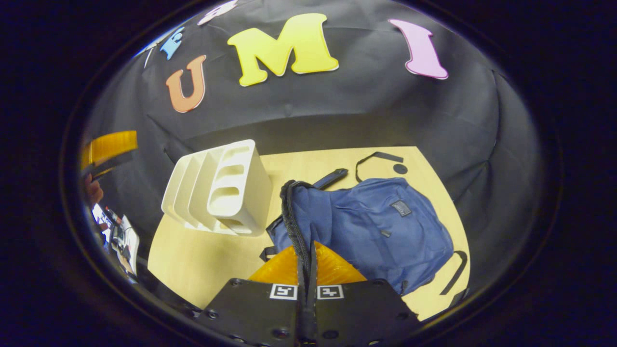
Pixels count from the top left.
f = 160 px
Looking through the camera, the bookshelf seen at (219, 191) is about 375 mm away.
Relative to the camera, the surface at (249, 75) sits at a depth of 418 mm.
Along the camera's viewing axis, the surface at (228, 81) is 437 mm out.
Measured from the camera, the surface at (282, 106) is 511 mm away.
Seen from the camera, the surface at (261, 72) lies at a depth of 409 mm.
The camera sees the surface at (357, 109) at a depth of 470 mm.
